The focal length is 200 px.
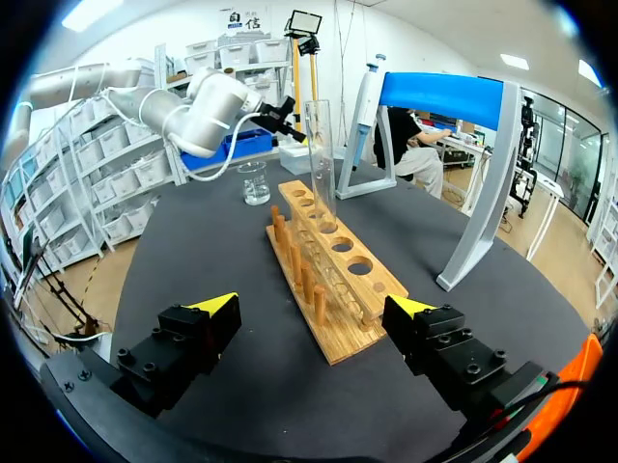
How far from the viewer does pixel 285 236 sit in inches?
9.82

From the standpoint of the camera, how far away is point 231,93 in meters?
0.32

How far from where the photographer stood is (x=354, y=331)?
18.2 cm

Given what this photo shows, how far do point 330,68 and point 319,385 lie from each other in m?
2.80

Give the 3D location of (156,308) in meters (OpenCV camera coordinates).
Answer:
(-0.227, 0.121, 0.213)

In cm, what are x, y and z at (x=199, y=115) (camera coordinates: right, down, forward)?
(-22.3, -21.6, 31.3)

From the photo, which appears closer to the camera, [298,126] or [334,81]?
[298,126]

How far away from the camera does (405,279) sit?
0.25m

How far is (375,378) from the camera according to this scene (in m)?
0.15

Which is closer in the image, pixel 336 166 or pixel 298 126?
pixel 336 166

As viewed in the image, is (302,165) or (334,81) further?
(334,81)

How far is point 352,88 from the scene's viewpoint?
2.23m

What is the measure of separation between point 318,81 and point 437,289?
2573 millimetres

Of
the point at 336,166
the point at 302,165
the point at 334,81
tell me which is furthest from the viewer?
the point at 334,81

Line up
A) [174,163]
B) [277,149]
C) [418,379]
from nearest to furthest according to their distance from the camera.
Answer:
[418,379] → [174,163] → [277,149]

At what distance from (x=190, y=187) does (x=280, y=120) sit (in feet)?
1.20

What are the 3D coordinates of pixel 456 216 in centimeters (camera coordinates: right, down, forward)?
(30.5, -1.8, 35.6)

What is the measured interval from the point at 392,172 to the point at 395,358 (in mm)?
414

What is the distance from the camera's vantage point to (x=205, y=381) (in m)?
0.14

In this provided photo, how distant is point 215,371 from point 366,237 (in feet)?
0.94

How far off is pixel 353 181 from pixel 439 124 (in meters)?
1.78

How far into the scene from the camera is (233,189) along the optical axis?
1.711ft

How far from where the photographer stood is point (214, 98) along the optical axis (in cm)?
30.8
